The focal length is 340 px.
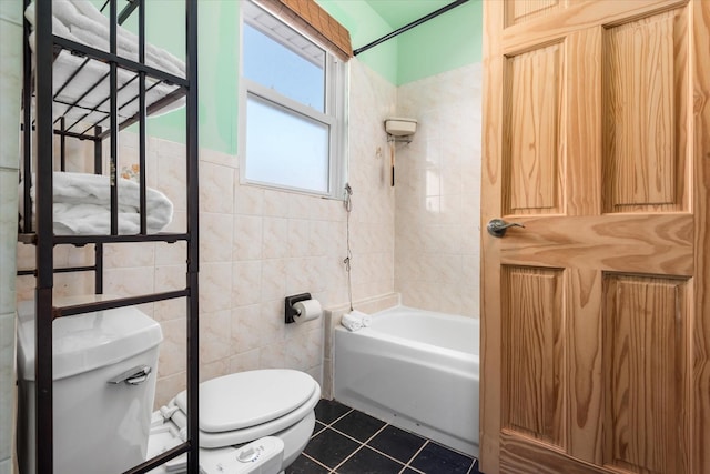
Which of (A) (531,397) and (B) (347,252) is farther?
(B) (347,252)

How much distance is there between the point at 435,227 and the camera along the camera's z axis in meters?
2.47

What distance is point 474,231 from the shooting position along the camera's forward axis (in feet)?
7.54

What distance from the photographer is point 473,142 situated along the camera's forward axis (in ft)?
7.54

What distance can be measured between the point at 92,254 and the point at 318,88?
1591 mm

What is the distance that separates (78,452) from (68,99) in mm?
789

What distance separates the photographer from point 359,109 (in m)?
2.31

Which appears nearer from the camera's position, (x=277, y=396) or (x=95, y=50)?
(x=95, y=50)

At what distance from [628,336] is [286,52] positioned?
2.09m

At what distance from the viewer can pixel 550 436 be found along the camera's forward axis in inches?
48.9

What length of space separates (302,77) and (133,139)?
1.15 metres

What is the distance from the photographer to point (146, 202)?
0.71 metres

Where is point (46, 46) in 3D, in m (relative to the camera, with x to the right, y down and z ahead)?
(-0.50, -0.31, 0.56)

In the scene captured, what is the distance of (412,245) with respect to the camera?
259cm

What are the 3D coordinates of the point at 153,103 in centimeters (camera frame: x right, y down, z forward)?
(-51, -33, 86)

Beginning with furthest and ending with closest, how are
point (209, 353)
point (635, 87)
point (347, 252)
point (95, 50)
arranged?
point (347, 252)
point (209, 353)
point (635, 87)
point (95, 50)

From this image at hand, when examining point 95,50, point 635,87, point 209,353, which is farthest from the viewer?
point 209,353

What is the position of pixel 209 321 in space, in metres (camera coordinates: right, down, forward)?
(-0.63, 0.37, 1.49)

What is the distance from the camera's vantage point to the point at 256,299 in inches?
65.9

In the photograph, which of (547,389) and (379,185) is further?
(379,185)

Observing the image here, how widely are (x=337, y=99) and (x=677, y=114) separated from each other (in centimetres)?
170

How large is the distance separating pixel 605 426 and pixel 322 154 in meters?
1.89

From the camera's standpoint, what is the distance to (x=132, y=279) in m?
1.25
